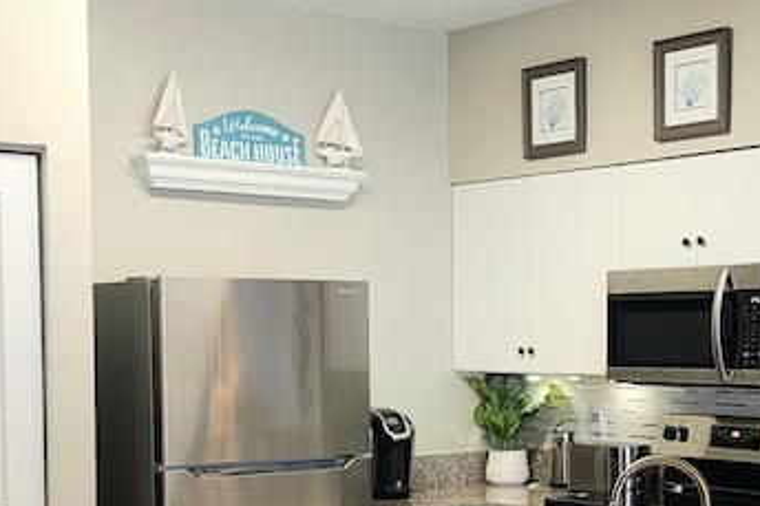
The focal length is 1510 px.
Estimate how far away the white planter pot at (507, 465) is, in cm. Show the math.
Edges: (484, 469), (530, 469)
Physical size ~ 18.5 cm
Size in pixels = 530 - 484 = 46 px
Distance from the camera = focal length * physical size / size in pixels = 1510 * 18.5 / 46 = 607.3 cm
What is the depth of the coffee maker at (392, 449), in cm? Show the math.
Edges: (391, 408), (394, 500)
Physical size ~ 35.0 cm
Size in pixels = sqrt((394 - 391)**2 + (500 - 408)**2) = 92 px
Distance from the camera = focal length * physical size / size in pixels = 1510 * 35.0 / 92 = 574.5 cm
